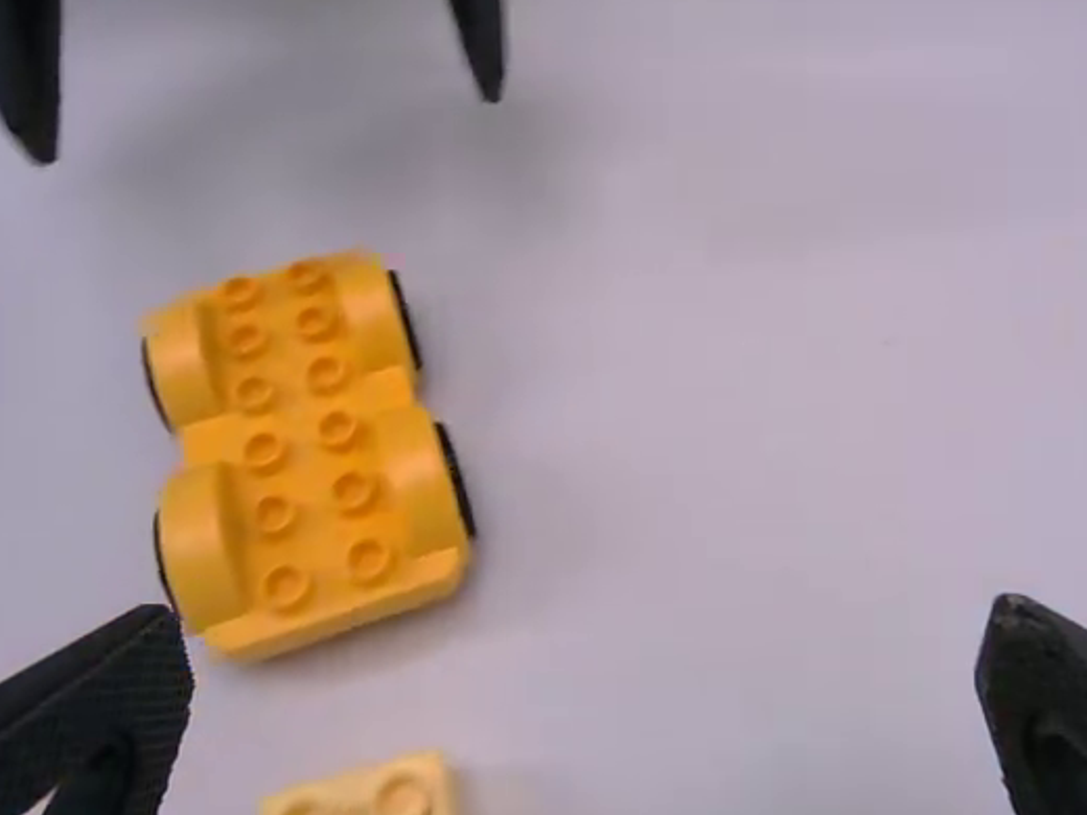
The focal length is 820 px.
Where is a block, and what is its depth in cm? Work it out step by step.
Location: (362, 801)
Edges: (276, 795), (456, 795)
Size in the image = 456 - 276 = 180 px
Physical size ≈ 3.0 cm
Distance = focal length * physical size / size in the image = 820 * 3.0 / 180 = 13.7 cm
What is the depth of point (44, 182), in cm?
25.9
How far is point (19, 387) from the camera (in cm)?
21.1
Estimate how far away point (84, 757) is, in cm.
7.7
